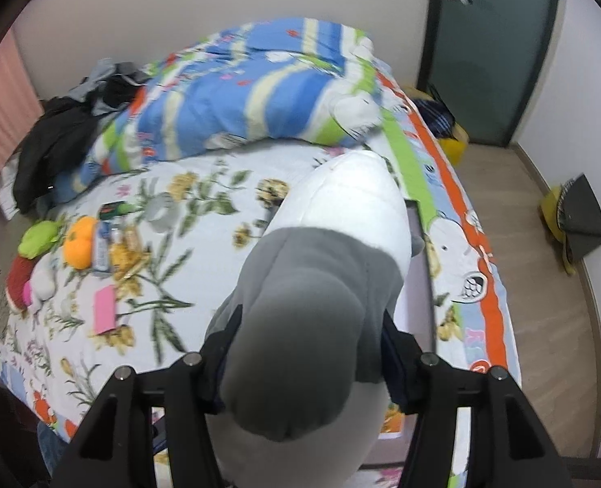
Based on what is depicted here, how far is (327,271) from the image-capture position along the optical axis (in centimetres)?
10.0

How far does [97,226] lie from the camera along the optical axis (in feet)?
1.456

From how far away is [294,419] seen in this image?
0.069 meters

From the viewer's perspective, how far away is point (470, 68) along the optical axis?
849 millimetres

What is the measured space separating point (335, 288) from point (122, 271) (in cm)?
51.7

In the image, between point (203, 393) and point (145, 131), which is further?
point (145, 131)

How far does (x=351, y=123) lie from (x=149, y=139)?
53.0cm

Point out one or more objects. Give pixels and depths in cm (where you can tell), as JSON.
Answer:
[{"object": "rumpled blue striped quilt", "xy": [249, 83], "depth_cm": 48.2}, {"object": "pink card", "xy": [105, 309], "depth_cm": 40.0}, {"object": "white container", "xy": [416, 307]}, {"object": "orange plush", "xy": [80, 244]}, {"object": "green plush", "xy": [40, 238]}, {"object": "floral sheet", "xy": [180, 234], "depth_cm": 48.1}]

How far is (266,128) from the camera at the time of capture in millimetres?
508

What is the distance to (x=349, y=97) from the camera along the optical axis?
1.609ft

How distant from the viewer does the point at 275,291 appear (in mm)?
90

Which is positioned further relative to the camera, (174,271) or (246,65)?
(246,65)

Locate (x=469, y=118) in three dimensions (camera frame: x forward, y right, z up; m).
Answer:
(1.139, 1.026, 0.781)

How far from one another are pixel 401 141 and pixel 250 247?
17.25 inches

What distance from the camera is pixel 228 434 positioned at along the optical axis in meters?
0.067

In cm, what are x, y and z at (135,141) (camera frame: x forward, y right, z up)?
(54.8, -46.4, 28.6)

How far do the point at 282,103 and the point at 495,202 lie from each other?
1.225 metres

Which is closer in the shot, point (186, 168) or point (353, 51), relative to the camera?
point (186, 168)
